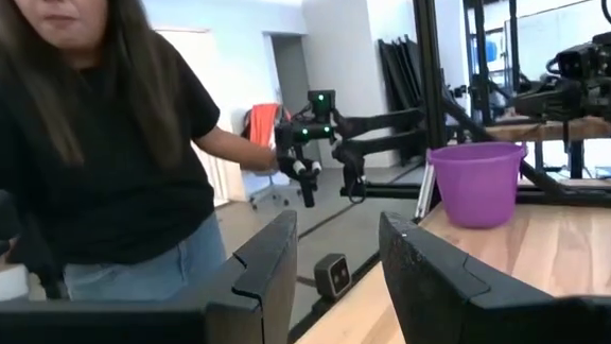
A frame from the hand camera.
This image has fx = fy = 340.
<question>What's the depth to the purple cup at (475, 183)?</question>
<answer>579mm</answer>
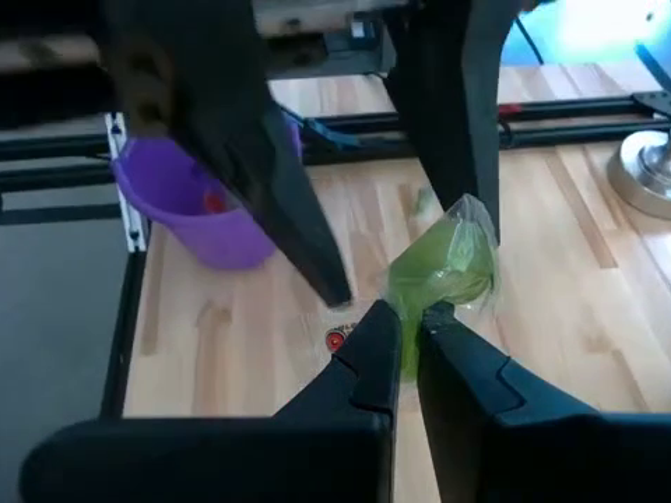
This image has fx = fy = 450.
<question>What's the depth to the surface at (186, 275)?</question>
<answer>515mm</answer>
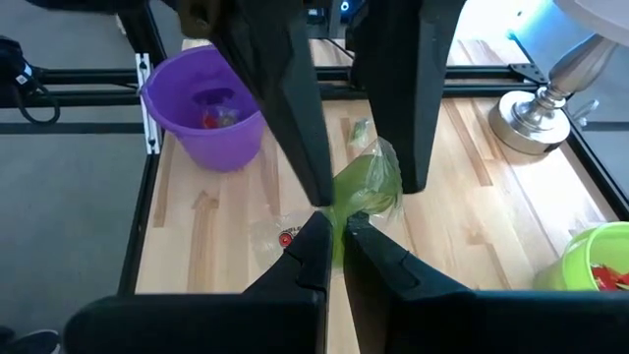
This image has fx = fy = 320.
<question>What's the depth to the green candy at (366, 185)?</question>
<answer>96mm</answer>
